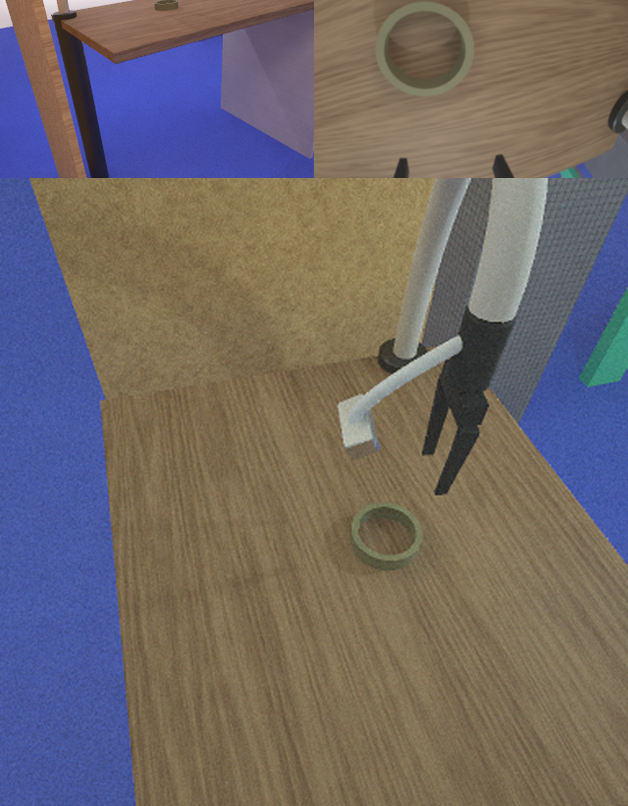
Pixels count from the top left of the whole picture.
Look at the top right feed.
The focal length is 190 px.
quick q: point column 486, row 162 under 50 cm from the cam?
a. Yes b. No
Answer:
a
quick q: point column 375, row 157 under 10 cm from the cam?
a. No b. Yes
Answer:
a
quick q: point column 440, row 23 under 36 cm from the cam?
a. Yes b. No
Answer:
a
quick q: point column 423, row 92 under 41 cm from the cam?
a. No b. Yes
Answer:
b
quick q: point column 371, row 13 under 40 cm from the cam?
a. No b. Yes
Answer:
b
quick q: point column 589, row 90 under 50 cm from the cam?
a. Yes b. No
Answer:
a
